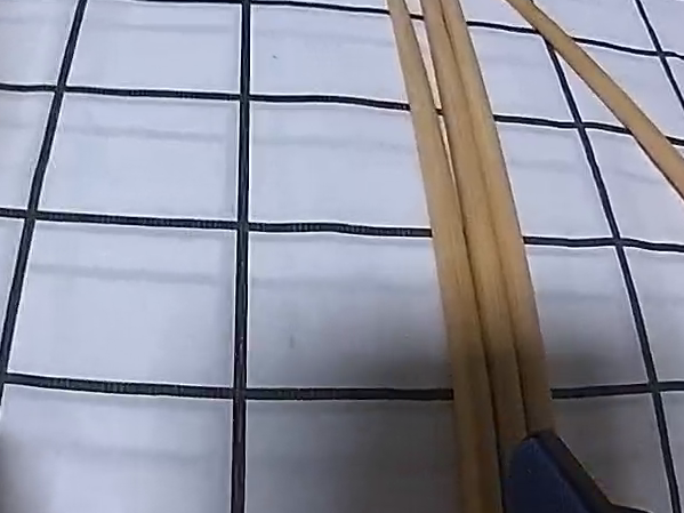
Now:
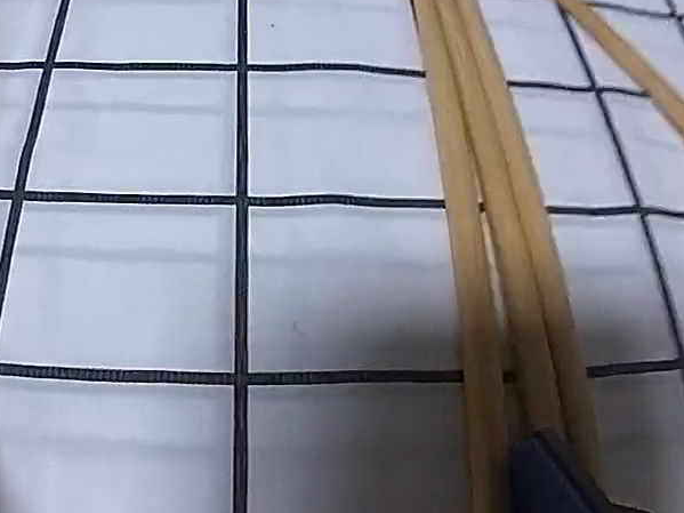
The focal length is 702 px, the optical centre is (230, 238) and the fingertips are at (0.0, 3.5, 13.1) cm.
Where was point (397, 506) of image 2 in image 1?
out of view
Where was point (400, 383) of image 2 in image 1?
[391, 400]
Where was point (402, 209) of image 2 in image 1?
[393, 237]
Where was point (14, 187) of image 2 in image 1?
[26, 207]
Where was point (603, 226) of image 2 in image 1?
[582, 256]
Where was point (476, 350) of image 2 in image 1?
[466, 370]
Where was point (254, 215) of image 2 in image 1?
[254, 239]
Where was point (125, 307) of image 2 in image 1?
[130, 324]
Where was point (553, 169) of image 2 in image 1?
[535, 201]
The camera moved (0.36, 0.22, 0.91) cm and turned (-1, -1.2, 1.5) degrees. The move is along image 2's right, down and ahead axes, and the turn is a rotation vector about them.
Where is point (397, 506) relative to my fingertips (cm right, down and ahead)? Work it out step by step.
In image 1: out of view, so can't triangulate
Estimated depth ≈ 11.2 cm
Right of the camera ≈ 2.9 cm
Down from the camera ≈ 4.6 cm
Offset = (right, down, depth) − fingertips = (2.9, 4.6, 11.2) − (0.0, 3.5, 13.1) = (2.9, 1.1, -1.9) cm
Is that point where the fingertips would close? maybe
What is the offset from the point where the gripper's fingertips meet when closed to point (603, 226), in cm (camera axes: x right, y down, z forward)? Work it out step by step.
In image 1: (582, 256)
Lens distortion: too large to triangulate
Estimated depth ≈ 14.4 cm
Right of the camera ≈ 8.5 cm
Down from the camera ≈ -0.3 cm
Offset = (right, down, depth) − fingertips = (8.5, -0.3, 14.4) − (0.0, 3.5, 13.1) = (8.5, -3.8, 1.3) cm
Is that point where the fingertips would close? no
